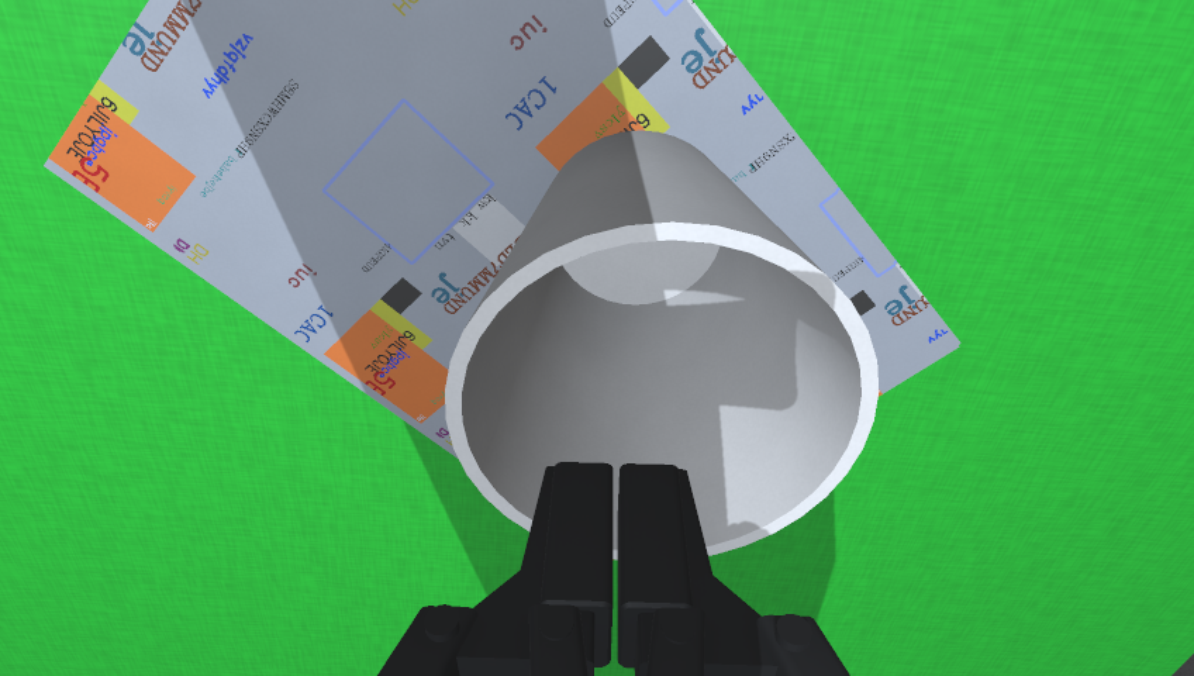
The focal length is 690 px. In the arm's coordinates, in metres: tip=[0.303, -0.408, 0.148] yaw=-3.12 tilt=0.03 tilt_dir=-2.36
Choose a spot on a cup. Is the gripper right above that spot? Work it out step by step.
Cup: at (662, 347)
Going straight down, the gripper lands at: (608, 255)
Gap right in the picture ~ 0.016 m
Gap up in the picture ~ -0.018 m
Picture right, in the arm's axes = (cos(yaw), sin(yaw)) = (cos(-3.12), sin(-3.12)) = (-1.000, -0.022)
Picture up, in the arm's axes = (-sin(yaw), cos(yaw)) = (0.022, -1.000)
Move = gap right * picture right + gap up * picture up = 0.016 * (-1.000, -0.022) + (-0.018) * (0.022, -1.000) = (-0.016, 0.018) m
Goal = tip + move = (0.303, -0.408) + (-0.016, 0.018) = (0.287, -0.390) m
Length of the move = sqrt((-0.016)**2 + 0.018**2) = 0.024 m
Lined up (within 0.02 m)? 0.024 >= 0.02, so no
